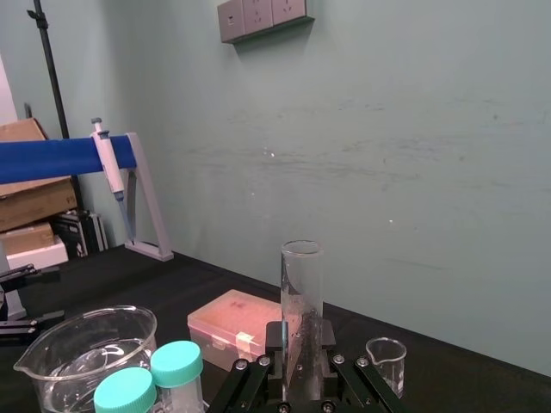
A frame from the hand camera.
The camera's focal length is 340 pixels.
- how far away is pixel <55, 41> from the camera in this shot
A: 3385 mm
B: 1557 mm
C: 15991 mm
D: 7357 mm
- B
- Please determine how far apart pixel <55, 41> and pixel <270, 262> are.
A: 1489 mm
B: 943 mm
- A
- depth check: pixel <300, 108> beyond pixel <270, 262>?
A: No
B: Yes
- A
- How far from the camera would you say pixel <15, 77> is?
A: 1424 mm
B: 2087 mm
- B
